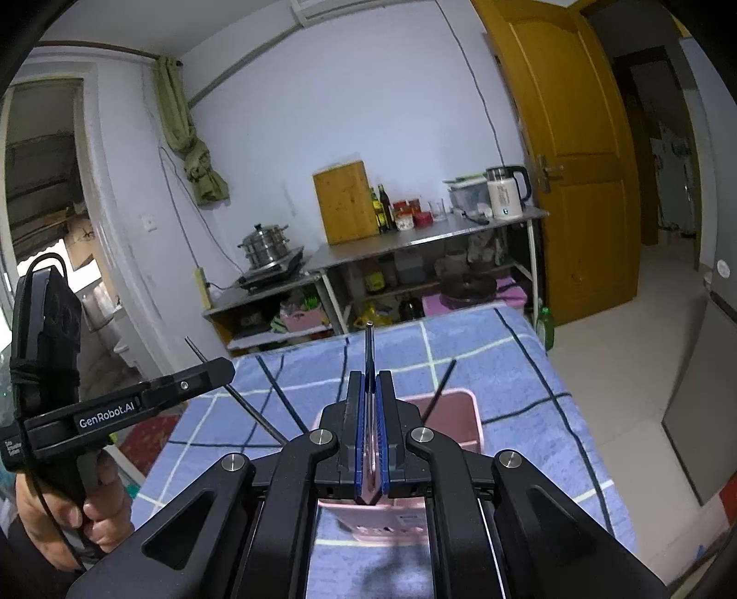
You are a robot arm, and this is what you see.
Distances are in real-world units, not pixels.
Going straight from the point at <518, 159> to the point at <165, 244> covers 203.2 cm.
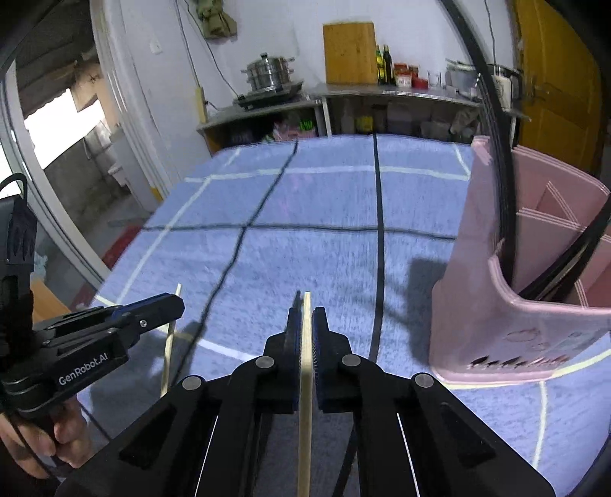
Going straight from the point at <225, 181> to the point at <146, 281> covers 23.4 cm.
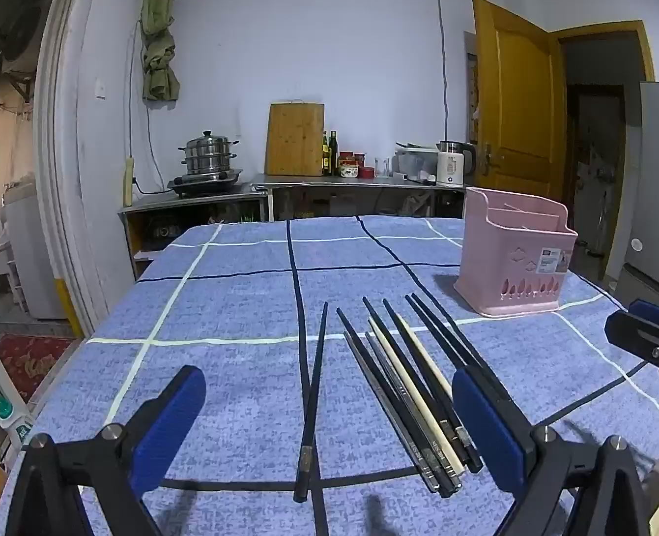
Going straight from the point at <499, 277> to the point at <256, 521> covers 32.6 cm.
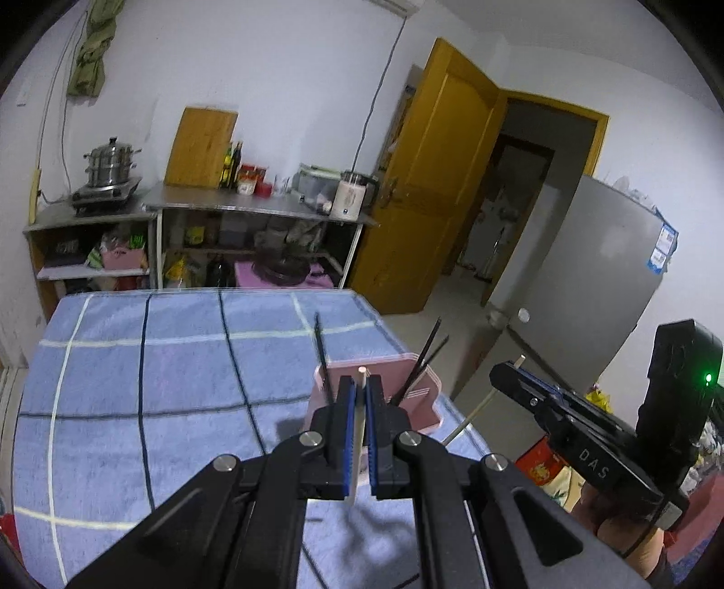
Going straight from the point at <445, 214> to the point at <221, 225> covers 144.3 cm.
